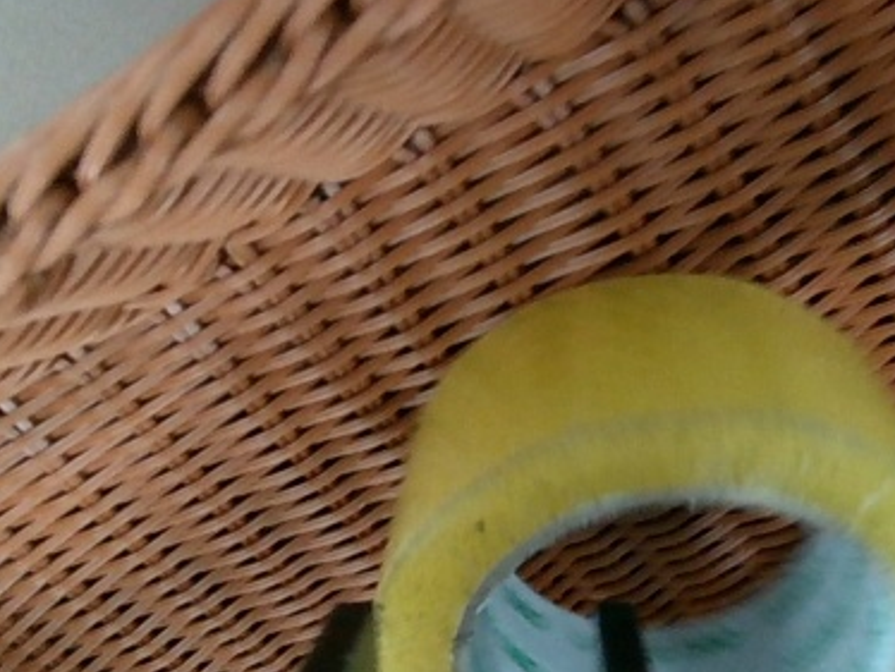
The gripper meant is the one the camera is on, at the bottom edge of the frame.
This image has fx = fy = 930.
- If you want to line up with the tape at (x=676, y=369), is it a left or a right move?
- right
